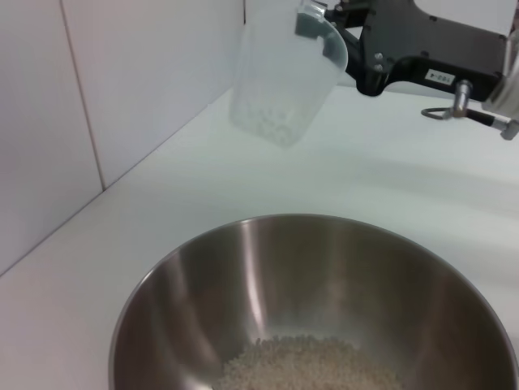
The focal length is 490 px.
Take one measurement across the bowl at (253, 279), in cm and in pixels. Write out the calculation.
Real size ≈ 21.1 cm
Opposite edges: (126, 302), (486, 302)
Size in pixels = 486 - 126 = 360 px
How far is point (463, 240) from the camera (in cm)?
48.4
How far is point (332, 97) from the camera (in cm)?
77.5
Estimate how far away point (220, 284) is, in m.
0.37
